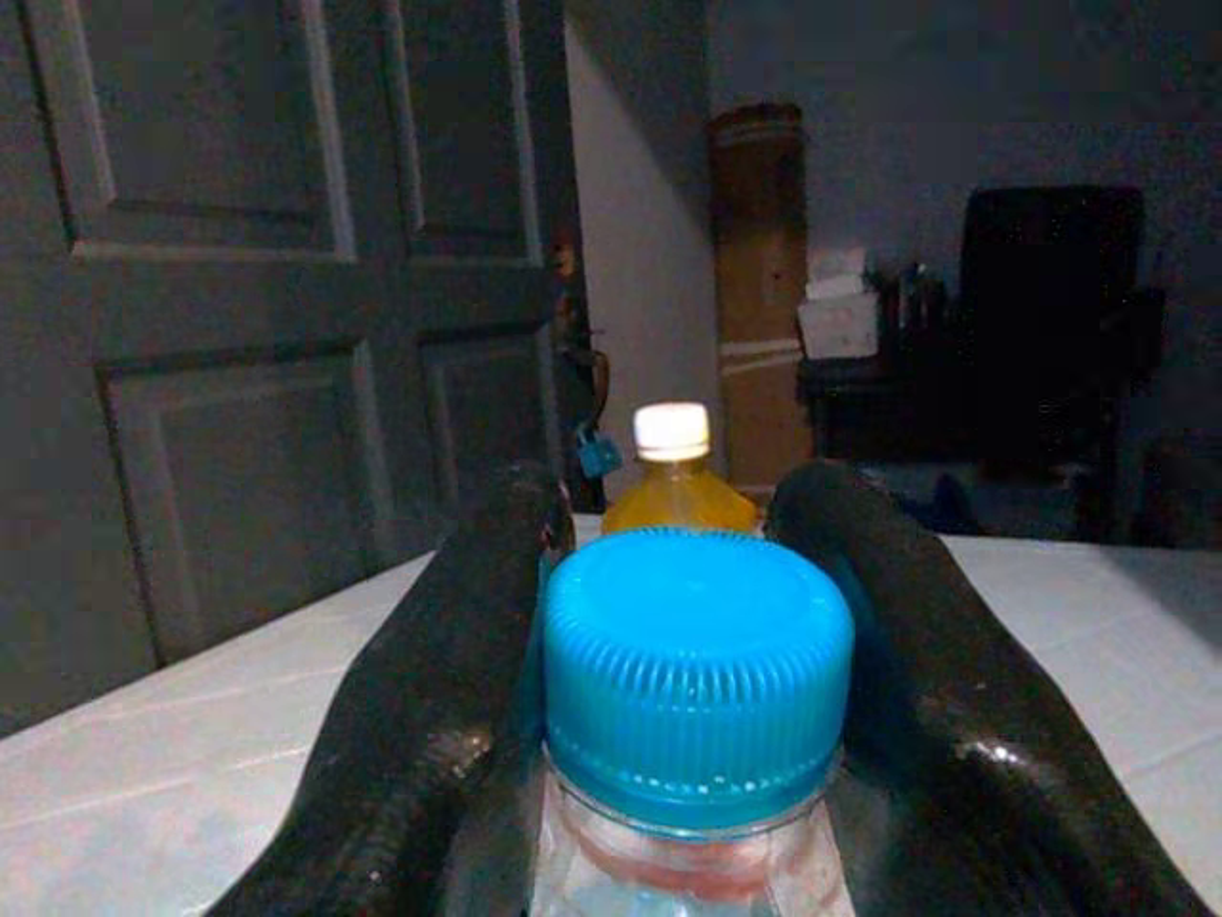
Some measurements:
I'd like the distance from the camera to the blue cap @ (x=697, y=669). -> 6.2 centimetres
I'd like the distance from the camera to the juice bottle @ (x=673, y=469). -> 31.1 centimetres
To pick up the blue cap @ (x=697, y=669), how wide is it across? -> 2.6 centimetres
